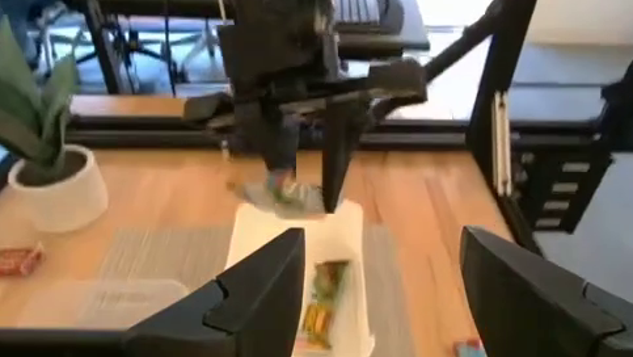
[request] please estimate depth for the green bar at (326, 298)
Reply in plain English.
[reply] Roughly 0.456 m from the viewpoint.
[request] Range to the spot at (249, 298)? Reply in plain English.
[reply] It's 0.069 m away.
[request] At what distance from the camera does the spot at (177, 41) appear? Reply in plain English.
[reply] The camera is 2.669 m from the spot at (177, 41).
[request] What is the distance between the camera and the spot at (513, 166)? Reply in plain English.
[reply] Around 0.706 m.
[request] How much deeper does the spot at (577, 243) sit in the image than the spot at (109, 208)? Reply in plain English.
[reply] My estimate is 0.990 m.
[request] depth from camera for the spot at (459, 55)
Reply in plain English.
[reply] I'd say 0.611 m.
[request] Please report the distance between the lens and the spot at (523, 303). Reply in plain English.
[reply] About 0.072 m from the camera.
